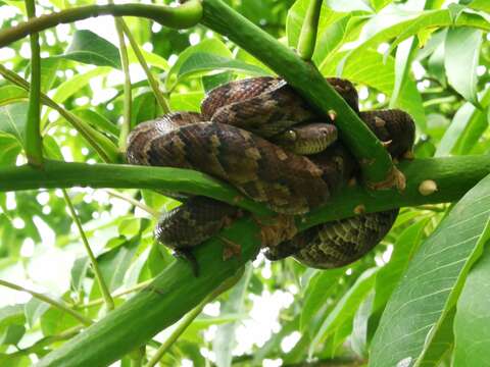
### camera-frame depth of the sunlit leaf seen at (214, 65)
123 cm.

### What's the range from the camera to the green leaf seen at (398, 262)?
142 cm.

